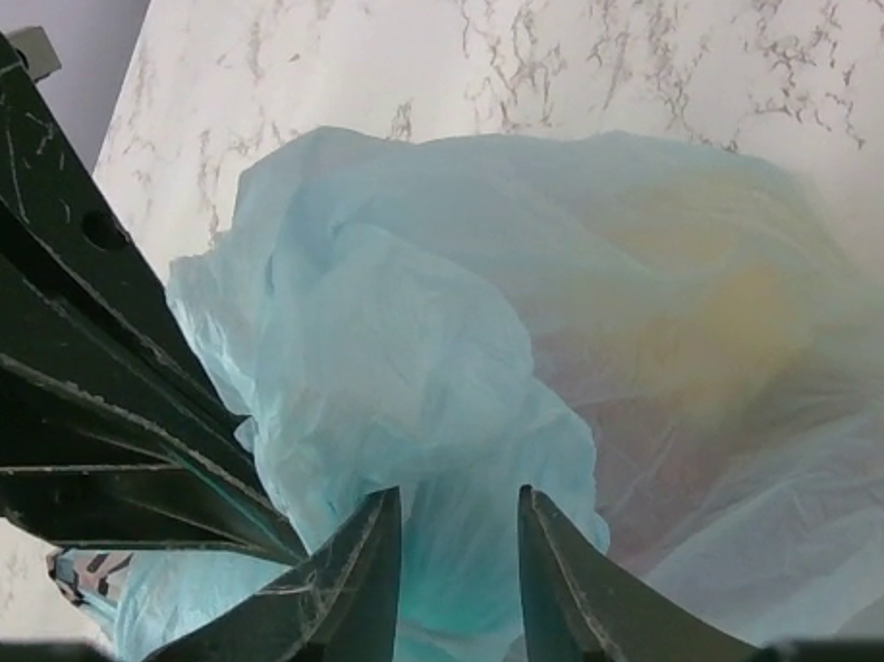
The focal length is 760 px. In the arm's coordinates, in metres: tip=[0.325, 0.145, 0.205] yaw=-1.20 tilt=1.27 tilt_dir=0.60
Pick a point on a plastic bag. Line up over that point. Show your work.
Plastic bag: at (730, 373)
Spot straight below the gripper: (457, 508)
Error right in the image: about 0.009 m
Error up in the image: about 0.080 m
Image right, in the arm's axes = (cos(yaw), sin(yaw)) = (cos(-1.20), sin(-1.20)) = (0.362, -0.932)
Image up, in the arm's axes = (-sin(yaw), cos(yaw)) = (0.932, 0.362)
Move = error right * image right + error up * image up = 0.009 * (0.362, -0.932) + 0.080 * (0.932, 0.362) = (0.078, 0.021) m
New position = tip + move = (0.325, 0.145) + (0.078, 0.021) = (0.403, 0.166) m
Distance to move = sqrt(0.078^2 + 0.021^2) = 0.081 m
Lined up already (within 0.02 m)? 0.081 >= 0.02, so no
